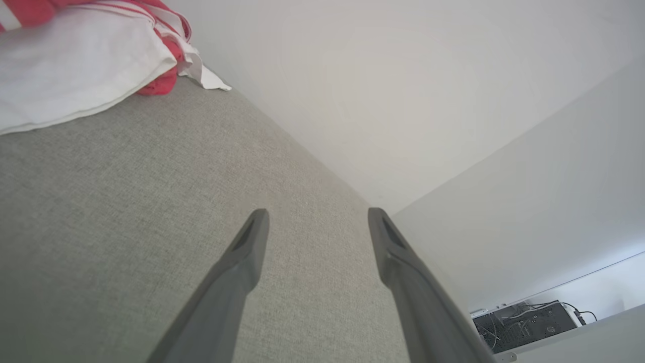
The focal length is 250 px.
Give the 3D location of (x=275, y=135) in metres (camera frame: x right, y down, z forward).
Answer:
(-0.066, -0.056, 0.353)

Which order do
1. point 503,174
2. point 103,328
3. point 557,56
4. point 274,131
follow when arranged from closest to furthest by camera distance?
point 103,328, point 274,131, point 557,56, point 503,174

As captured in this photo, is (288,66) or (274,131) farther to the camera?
(288,66)

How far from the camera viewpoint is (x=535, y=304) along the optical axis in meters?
1.454

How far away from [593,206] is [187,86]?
3.849 ft

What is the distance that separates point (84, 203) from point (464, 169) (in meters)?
0.799

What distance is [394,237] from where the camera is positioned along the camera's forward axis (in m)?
0.083

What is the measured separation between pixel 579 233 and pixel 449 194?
540 mm

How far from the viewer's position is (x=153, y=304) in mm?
145

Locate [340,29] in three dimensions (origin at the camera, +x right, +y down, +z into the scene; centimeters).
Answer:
(3.9, -30.9, 52.4)

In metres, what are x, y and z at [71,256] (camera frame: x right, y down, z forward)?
(-0.141, 0.046, 0.131)

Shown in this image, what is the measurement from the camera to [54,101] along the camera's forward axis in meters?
0.166

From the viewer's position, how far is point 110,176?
167mm

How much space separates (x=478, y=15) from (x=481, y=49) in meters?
0.069

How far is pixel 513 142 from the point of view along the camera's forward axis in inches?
26.18

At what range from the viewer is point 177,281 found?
0.524ft

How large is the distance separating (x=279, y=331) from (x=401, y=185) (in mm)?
641

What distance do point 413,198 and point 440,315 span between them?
2.510ft

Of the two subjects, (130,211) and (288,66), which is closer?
(130,211)

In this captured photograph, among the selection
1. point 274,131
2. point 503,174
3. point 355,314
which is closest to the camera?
point 355,314

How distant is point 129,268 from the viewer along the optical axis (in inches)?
5.76

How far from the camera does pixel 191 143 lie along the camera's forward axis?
9.19 inches

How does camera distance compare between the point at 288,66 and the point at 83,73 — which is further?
the point at 288,66
